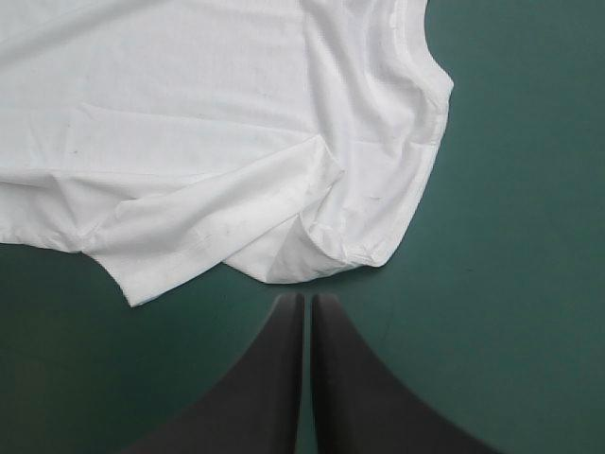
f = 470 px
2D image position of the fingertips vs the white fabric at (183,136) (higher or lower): lower
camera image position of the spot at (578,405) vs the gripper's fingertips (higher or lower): lower
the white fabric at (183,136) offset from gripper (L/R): 99 millimetres left
